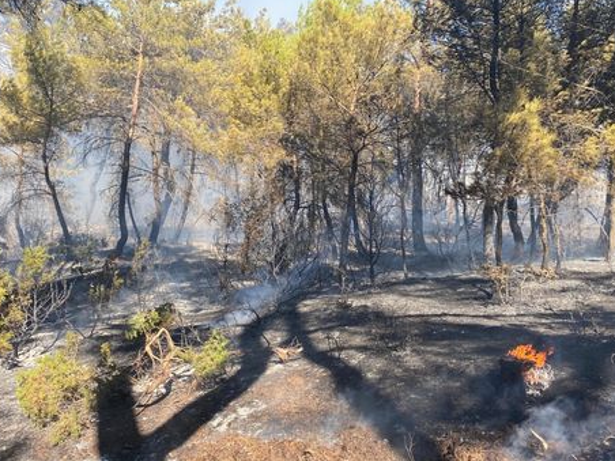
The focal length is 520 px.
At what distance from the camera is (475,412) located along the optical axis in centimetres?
668

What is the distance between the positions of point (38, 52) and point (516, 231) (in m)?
18.0

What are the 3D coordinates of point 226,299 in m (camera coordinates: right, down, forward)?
(-2.54, 2.17, 16.15)

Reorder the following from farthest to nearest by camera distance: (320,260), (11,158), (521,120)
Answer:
(11,158) > (320,260) > (521,120)

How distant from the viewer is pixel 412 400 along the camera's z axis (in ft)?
23.6

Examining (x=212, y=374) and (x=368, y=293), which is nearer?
(x=212, y=374)

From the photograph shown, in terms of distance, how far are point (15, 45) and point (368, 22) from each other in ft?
46.5

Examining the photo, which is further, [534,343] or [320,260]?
[320,260]

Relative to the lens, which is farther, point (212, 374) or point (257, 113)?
point (257, 113)

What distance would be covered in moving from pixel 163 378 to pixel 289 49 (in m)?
11.1

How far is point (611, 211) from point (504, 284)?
6.17 m

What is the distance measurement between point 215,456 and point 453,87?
16.7m

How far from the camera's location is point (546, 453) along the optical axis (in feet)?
18.5

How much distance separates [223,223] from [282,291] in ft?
11.3

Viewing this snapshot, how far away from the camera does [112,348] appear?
11102 mm

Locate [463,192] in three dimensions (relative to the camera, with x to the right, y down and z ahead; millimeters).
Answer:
(4110, -1005, 14033)

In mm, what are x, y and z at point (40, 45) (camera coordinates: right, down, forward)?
(-9711, -6714, 18629)

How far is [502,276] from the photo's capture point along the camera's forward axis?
11.9 meters

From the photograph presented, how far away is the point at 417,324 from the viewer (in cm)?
1084

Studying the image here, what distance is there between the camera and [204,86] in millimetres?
22472

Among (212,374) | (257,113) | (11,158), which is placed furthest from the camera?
(11,158)

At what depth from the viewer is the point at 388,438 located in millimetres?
6267

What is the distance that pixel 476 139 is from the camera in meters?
15.1
